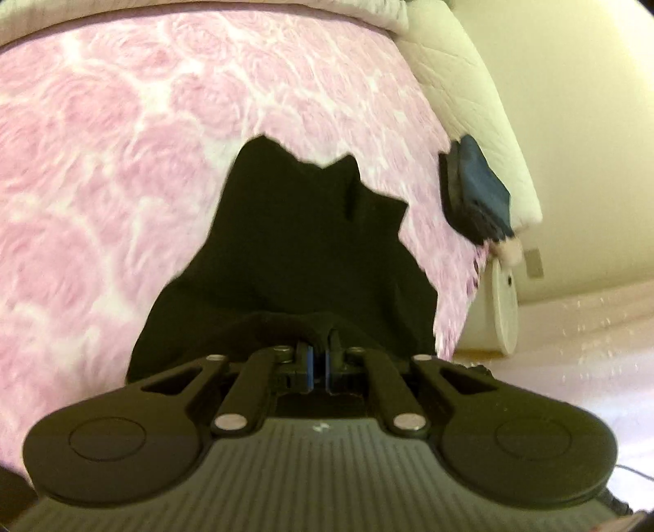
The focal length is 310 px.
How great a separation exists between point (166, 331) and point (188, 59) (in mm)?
379

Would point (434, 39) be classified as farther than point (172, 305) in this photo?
Yes

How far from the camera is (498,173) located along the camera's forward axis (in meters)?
1.019

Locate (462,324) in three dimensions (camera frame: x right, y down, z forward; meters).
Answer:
(0.411, 0.186, 0.823)

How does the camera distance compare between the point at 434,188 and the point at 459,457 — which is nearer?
the point at 459,457

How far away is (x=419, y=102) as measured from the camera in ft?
2.956

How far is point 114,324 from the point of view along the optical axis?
255mm

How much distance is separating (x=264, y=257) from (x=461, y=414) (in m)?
0.333

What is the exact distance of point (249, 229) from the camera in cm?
36.8

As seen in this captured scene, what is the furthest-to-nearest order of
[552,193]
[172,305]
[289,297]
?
[552,193]
[289,297]
[172,305]

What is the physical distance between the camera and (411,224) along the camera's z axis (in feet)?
2.254

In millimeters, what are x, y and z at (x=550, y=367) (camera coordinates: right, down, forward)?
(1007, 472, 1019)

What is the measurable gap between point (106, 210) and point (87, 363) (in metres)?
0.160

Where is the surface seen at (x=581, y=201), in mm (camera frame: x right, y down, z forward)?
(1194, -273, 1016)

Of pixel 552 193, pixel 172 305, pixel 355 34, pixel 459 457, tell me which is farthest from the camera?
pixel 552 193

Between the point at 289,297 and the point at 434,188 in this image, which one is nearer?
the point at 289,297

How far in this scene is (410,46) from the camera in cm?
92.3

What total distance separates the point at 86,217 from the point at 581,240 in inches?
68.21

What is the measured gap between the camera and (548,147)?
100.4cm

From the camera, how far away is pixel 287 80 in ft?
1.596

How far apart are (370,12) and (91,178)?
2.878 ft

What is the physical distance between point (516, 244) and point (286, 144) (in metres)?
1.131

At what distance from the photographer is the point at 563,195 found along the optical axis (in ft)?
3.497
